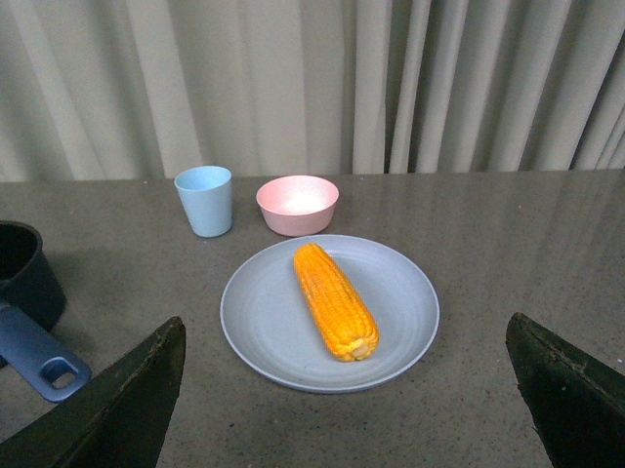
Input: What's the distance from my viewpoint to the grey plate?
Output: From where the picture was taken, the grey plate is about 40 cm away.
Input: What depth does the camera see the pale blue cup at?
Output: The camera is separated from the pale blue cup by 51 cm.
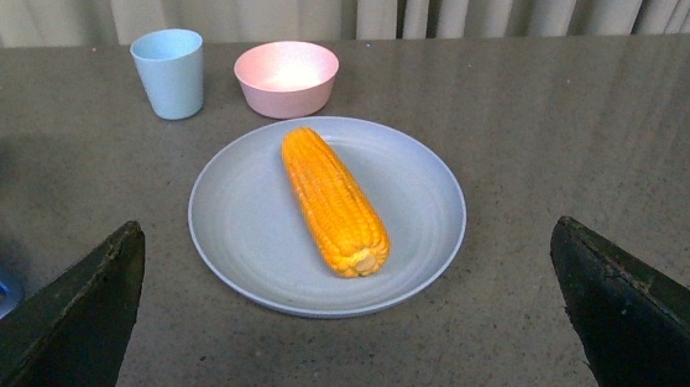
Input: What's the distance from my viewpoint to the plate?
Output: From where the picture was taken, the plate is about 39 cm away.
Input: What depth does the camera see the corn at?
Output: The camera is separated from the corn by 37 cm.
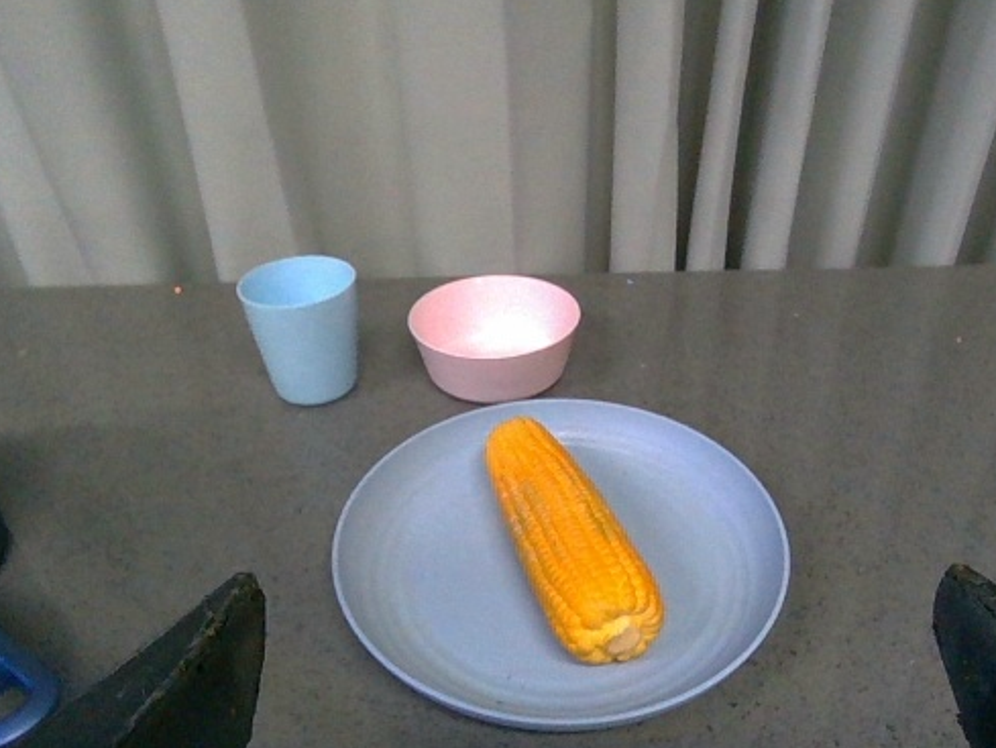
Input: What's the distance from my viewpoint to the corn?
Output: From where the picture was taken, the corn is about 37 cm away.
